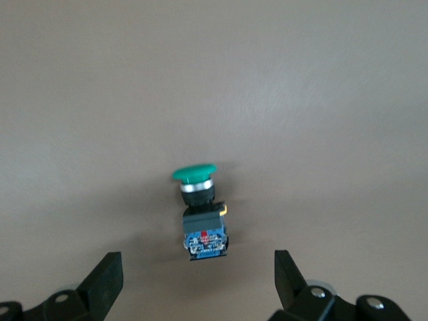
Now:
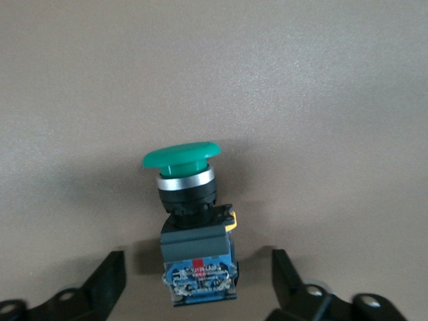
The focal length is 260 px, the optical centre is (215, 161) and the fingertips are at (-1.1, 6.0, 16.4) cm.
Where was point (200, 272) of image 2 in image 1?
[205, 239]
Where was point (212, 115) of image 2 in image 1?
[213, 147]
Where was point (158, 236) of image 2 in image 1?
[181, 219]
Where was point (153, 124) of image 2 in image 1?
[175, 153]
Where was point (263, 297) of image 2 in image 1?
[245, 259]
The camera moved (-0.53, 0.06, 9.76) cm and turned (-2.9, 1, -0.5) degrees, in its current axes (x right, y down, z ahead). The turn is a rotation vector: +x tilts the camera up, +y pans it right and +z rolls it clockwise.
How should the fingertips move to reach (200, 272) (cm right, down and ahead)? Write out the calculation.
In image 1: (205, 239)
Lens distortion: small
Corrected for the turn = (205, 239) rotated by (2.9, -1, 0.5) degrees = (200, 225)
Parallax in y = 225 - 272 = -47 px
Pixels from centre = 225 - 161 = 64 px
Depth = (focal length * move down - pixels from centre * move ahead) / parallax = (260 * 0.06 - 64 * 9.76) / (-47) = (15.6 - 624.64) / (-47) = -609.04 / (-47) = 13.0 cm
Right of the camera = (x - centre x) * depth / focal length = (200 - 215) * 13.0 / 260 = -0.8 cm
Down from the camera = (y - centre y) * depth / focal length = (272 - 161) * 13.0 / 260 = 5.5 cm
From the fingertips = (right, down, depth) - fingertips = (-0.8, 5.5, 13.0) - (-1.1, 6.0, 16.4) = (0.3, -0.5, -3.4) cm
Between the fingers? maybe
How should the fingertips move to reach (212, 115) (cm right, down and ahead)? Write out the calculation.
In image 1: (213, 147)
Lens distortion: small
Corrected for the turn = (213, 147) rotated by (2.9, -1, 0.5) degrees = (209, 134)
Parallax in y = 134 - 115 = 19 px
Pixels from centre = 134 - 161 = -27 px
Depth = (focal length * move down - pixels from centre * move ahead) / parallax = (260 * 0.06 - (-27) * 9.76) / 19 = (15.6 - (-263.52)) / 19 = 279.12 / 19 = 14.7 cm
Right of the camera = (x - centre x) * depth / focal length = (212 - 215) * 14.7 / 260 = -0.2 cm
Down from the camera = (y - centre y) * depth / focal length = (115 - 161) * 14.7 / 260 = -2.6 cm
From the fingertips = (right, down, depth) - fingertips = (-0.2, -2.6, 14.7) - (-1.1, 6.0, 16.4) = (0.9, -8.6, -1.7) cm
Between the fingers? no
